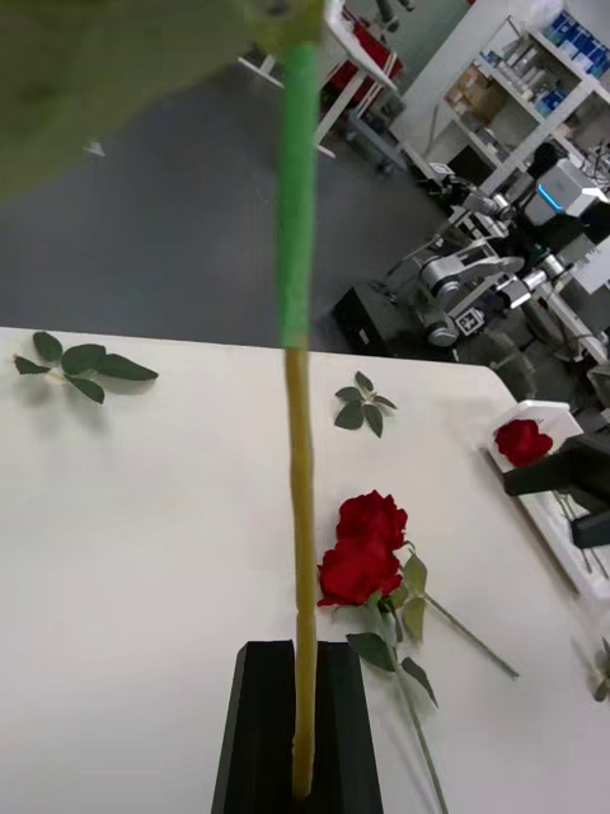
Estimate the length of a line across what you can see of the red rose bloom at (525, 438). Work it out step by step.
Actual span ≈ 8.0 cm
Edges: (507, 457), (538, 426)
Span in pixels = √((538 − 507)² + (457 − 426)²) = 44 px
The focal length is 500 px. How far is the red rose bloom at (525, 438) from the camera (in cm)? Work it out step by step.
Distance from the camera = focal length × actual span ÷ span in pixels = 500 × 8.0 ÷ 44 = 90.9 cm
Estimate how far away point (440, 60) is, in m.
5.75
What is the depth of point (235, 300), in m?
2.27
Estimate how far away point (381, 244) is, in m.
3.92
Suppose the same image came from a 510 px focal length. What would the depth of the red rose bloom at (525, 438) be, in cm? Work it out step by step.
Distance from the camera = focal length × actual span ÷ span in pixels = 510 × 8.0 ÷ 44 = 92.7 cm
